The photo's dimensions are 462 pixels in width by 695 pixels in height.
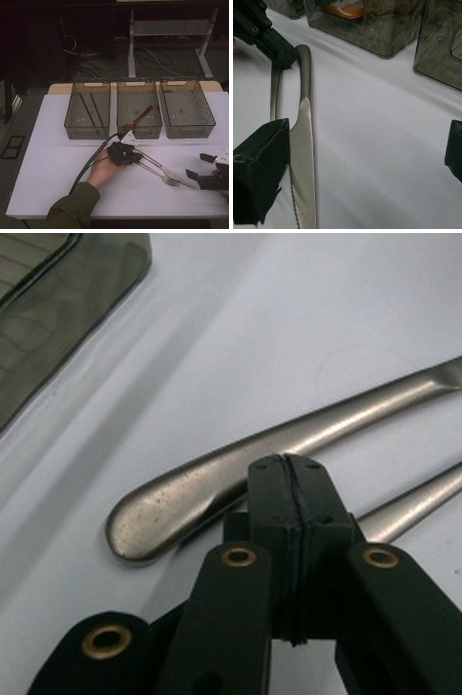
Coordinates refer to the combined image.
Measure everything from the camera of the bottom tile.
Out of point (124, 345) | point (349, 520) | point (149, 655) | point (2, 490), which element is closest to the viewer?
point (149, 655)

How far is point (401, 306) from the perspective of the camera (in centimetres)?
15.4

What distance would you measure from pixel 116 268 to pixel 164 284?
2.2 cm

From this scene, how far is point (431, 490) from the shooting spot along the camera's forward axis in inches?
4.66

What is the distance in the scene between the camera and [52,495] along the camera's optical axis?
0.378ft

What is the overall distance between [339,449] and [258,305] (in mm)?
64

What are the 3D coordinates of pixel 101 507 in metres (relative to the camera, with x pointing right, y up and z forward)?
(-0.035, -0.012, 0.114)

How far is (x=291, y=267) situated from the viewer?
161 mm

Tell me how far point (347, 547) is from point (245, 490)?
46mm

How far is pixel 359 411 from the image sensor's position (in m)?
0.125

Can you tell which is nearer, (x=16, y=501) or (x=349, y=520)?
(x=349, y=520)

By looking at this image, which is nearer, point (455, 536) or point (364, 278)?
point (455, 536)

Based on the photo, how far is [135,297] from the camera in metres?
0.150

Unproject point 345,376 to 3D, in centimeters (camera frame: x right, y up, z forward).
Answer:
(3.8, 2.9, 13.8)

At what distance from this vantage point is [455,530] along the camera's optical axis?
0.114 meters

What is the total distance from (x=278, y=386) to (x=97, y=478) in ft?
0.205

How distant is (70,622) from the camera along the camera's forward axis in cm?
10.1

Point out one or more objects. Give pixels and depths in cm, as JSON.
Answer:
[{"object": "steel knife", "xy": [339, 415], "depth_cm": 12.4}]
